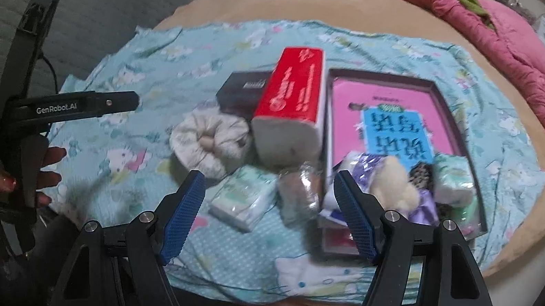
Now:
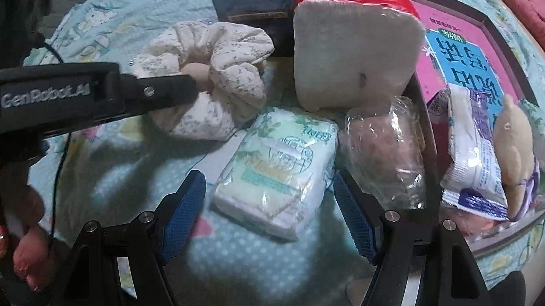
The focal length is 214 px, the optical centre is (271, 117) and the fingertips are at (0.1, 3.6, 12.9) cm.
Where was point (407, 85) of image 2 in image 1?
[322, 154]
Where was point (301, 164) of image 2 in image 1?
[253, 192]
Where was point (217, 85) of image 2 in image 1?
[216, 153]
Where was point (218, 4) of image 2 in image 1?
[220, 98]
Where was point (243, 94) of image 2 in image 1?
[230, 158]
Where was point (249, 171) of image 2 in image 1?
[228, 193]
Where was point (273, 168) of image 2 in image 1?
[240, 193]
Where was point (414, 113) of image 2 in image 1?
[320, 169]
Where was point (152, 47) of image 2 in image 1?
[181, 127]
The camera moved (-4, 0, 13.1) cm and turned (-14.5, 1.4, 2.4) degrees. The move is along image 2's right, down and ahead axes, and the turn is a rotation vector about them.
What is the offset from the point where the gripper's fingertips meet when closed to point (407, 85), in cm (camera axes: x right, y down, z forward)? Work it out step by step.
Same point in image 1: (322, 154)
Lens distortion: too large to triangulate
Estimated depth ≈ 12.6 cm
Right of the camera ≈ 9.5 cm
Down from the camera ≈ -2.2 cm
From the fingertips = (right, down, depth) - fingertips = (9.5, -2.2, 12.6) - (0.1, 3.6, 12.9) = (9.4, -5.8, -0.3) cm
Is that point where the fingertips would close? no
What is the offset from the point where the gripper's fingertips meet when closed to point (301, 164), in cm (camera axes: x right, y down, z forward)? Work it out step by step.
Same point in image 1: (253, 192)
Lens distortion: too large to triangulate
Estimated depth ≈ 11.4 cm
Right of the camera = (x - centre x) * depth / focal length = (301 - 271) * 11.4 / 214 = 1.6 cm
Down from the camera = (y - centre y) * depth / focal length = (164 - 117) * 11.4 / 214 = 2.5 cm
From the fingertips = (right, down, depth) - fingertips = (1.6, 2.5, 11.4) - (0.1, 3.6, 12.9) = (1.5, -1.1, -1.5) cm
Is that point where the fingertips would close? maybe
